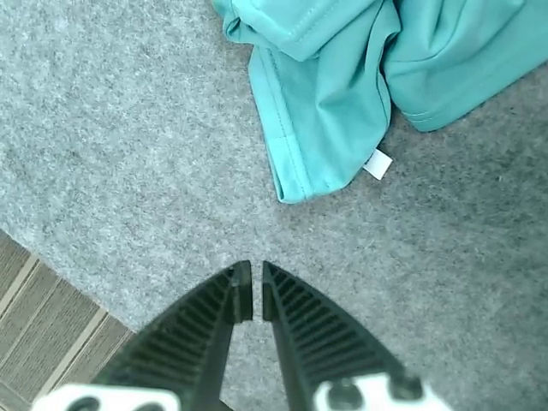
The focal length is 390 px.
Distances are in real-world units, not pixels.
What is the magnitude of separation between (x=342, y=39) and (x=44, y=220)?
0.224m

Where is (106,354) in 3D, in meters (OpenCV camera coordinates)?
(-0.464, 0.412, 1.085)

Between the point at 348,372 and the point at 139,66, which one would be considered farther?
the point at 139,66

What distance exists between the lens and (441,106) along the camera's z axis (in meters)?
0.214

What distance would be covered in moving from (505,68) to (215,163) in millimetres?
174

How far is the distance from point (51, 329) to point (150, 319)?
3.327 ft

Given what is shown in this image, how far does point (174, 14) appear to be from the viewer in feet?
0.769

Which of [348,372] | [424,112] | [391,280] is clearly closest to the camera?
[348,372]

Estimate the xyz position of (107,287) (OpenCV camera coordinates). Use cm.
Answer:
(-11.4, 5.6, 26.9)

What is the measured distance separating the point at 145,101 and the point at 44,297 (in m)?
1.045

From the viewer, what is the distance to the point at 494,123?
0.222 m

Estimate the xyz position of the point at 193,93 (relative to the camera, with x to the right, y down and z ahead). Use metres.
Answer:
(-0.049, -0.070, 0.241)

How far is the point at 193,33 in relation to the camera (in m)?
0.235

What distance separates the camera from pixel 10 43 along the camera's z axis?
250 mm

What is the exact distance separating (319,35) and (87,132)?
161 millimetres

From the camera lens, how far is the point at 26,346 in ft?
3.619

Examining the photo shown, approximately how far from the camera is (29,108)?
255 millimetres

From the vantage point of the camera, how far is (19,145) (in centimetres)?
26.0

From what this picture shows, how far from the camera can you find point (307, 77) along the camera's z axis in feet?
0.730

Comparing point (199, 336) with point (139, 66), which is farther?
point (139, 66)

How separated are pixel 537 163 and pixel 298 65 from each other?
0.148m

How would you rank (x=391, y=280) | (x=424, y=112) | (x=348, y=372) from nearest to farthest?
(x=348, y=372) < (x=424, y=112) < (x=391, y=280)

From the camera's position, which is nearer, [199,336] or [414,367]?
[199,336]
